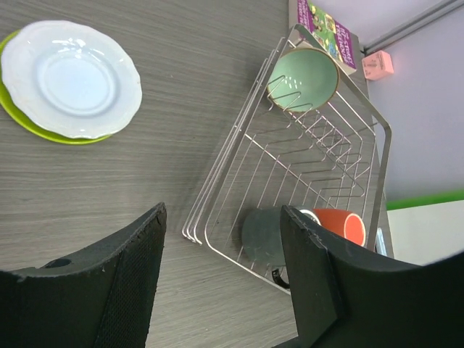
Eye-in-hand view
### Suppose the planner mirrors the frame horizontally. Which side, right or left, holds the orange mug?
Left.

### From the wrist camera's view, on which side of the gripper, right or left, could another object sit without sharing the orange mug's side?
Left.

